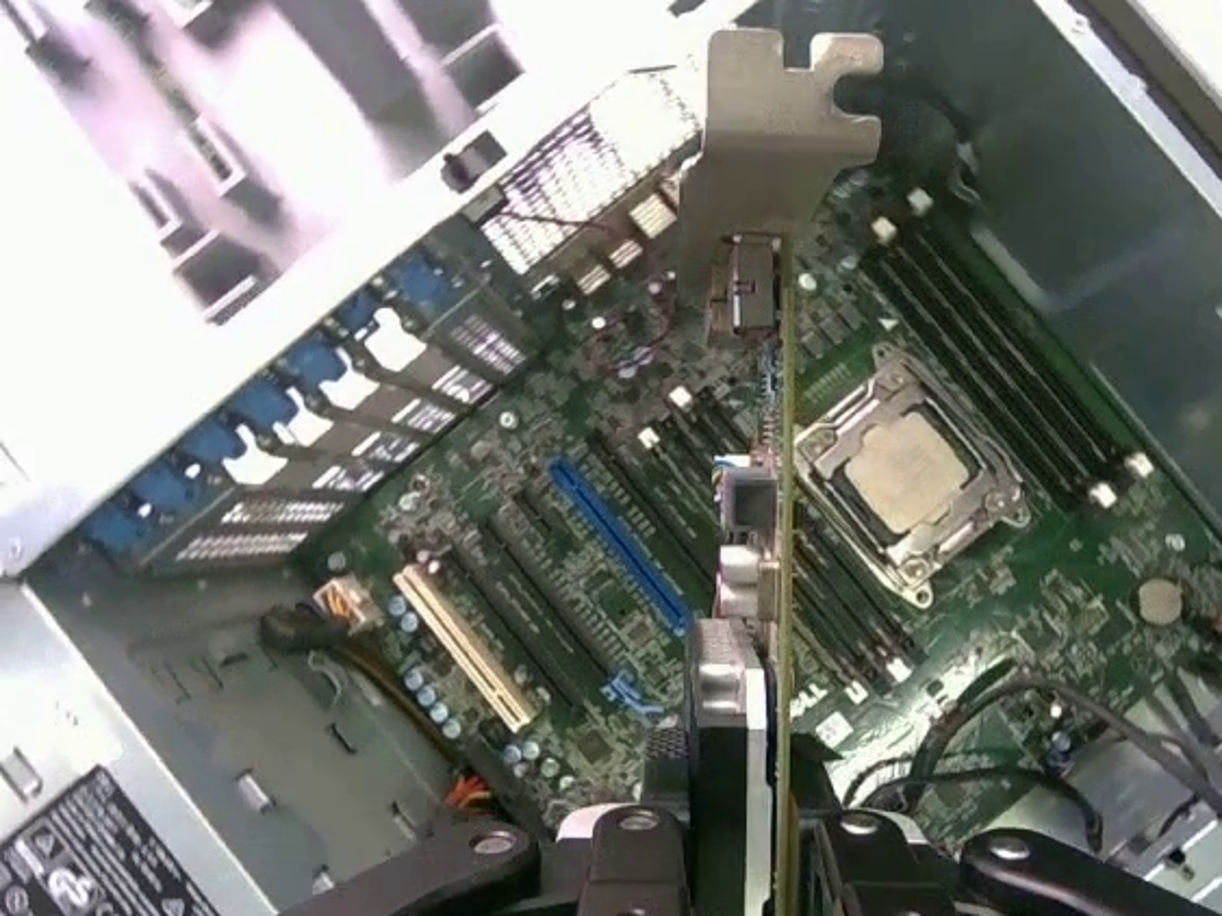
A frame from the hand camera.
If you swept your eyes down from the top edge of the picture, which of the processor socket seen at (914, 482) or the silver bracket seen at (778, 140) would you come to first? Answer in JSON. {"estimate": "the silver bracket"}
Which vertical edge of the picture, left or right, is nearest to the motherboard seen at (986, 519)? Answer in JSON. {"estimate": "right"}
Is the processor socket seen at (914, 482)'s pixel x-coordinate greater than half the image width? Answer in JSON. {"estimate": "yes"}
Is the motherboard seen at (986, 519) neither right of the centre nor in the exact middle of the photo? Answer in JSON. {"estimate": "no"}
Where would the processor socket seen at (914, 482) land, top or bottom, once the image is given a quarter-turn clockwise? Answer in JSON. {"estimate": "bottom"}
